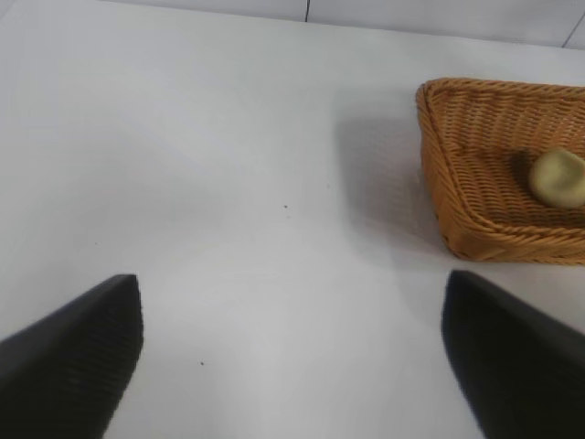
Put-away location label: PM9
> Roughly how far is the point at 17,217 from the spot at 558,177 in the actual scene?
~19.6 inches.
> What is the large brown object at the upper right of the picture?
It is a brown woven basket.
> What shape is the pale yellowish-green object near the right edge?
The part of it in view looks rounded.
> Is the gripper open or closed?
The gripper is open.
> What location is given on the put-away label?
The put-away label gives the location PM9.
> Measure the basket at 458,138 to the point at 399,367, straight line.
~10.3 inches.
